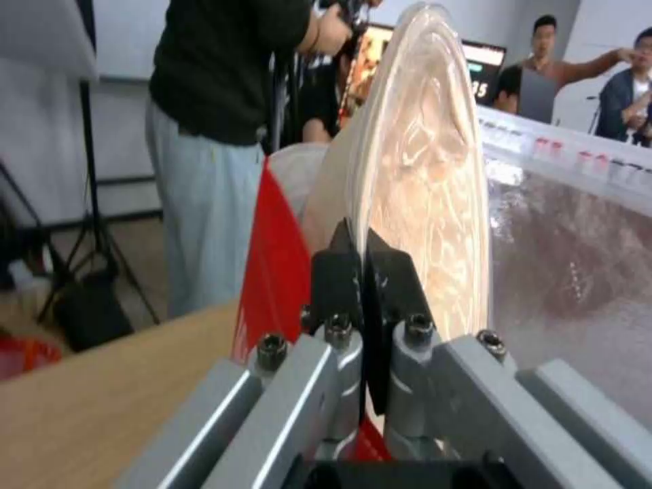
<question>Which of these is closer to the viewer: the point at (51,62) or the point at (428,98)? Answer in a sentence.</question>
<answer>That's the point at (428,98).</answer>
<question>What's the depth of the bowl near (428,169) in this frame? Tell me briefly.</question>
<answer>0.200 m.</answer>
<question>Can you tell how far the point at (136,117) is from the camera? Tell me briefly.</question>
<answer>Somewhere near 2.541 m.</answer>
